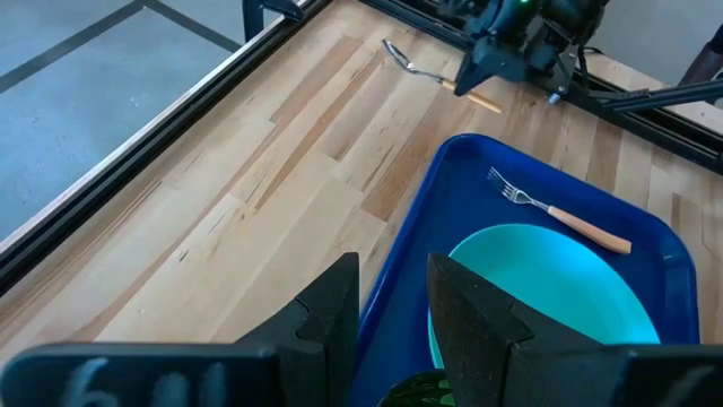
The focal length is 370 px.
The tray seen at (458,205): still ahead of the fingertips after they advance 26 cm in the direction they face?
yes
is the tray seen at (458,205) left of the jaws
no
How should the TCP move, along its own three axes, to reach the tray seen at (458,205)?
11.0 cm right; 10.5 cm down; 35.2 cm forward
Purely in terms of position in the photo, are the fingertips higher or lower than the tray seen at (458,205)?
lower
